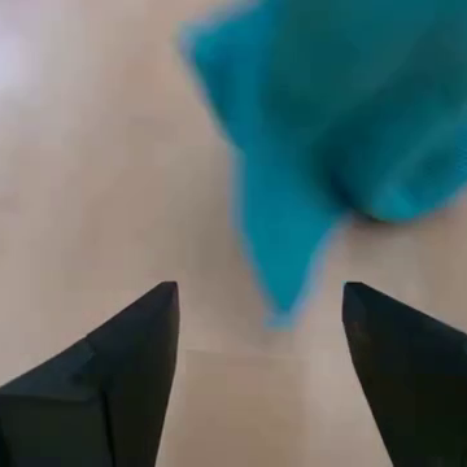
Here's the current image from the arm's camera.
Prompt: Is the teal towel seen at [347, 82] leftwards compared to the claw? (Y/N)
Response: N

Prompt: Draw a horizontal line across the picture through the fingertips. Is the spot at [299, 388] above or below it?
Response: below

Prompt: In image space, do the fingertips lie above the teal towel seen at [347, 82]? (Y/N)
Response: N

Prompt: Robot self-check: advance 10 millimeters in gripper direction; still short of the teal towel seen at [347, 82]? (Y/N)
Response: Y

